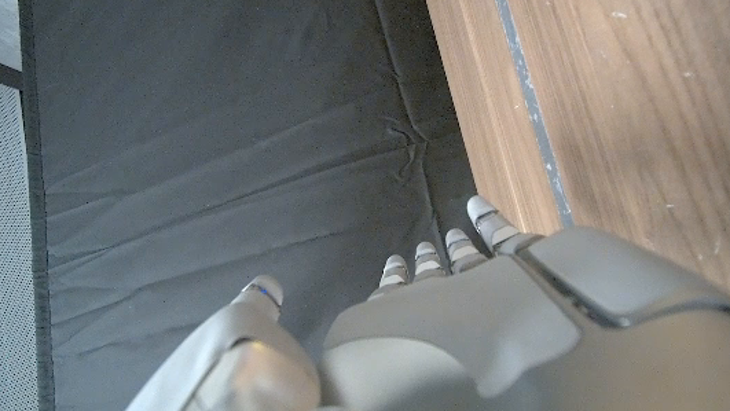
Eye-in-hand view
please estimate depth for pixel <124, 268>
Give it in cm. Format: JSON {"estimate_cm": 59.2}
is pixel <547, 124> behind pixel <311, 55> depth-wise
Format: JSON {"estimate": false}
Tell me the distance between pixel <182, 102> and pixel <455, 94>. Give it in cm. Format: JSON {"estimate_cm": 51.7}
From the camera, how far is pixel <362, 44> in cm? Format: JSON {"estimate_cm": 55.6}
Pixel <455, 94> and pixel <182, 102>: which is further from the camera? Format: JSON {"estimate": "pixel <182, 102>"}
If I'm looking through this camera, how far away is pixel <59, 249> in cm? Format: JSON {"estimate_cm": 62.8}
